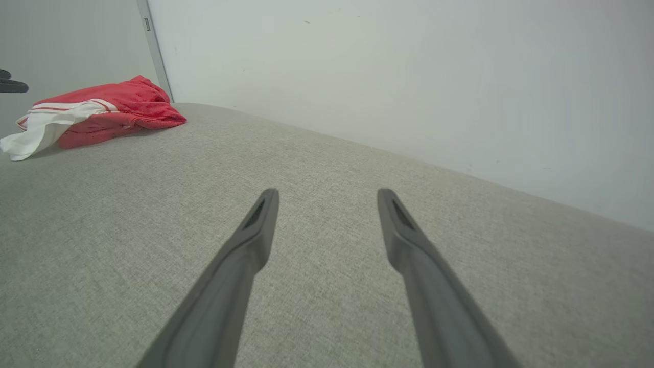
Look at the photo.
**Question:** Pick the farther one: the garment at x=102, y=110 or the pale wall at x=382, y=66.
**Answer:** The pale wall.

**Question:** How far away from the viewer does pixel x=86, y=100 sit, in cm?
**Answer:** 35.4 cm.

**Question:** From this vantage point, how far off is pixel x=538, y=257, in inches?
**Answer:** 7.7 in.

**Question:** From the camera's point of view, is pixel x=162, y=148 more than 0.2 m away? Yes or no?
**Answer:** Yes.

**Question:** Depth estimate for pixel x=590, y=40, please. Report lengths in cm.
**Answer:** 30.9 cm.

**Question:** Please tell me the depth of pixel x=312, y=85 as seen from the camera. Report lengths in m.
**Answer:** 0.562 m.

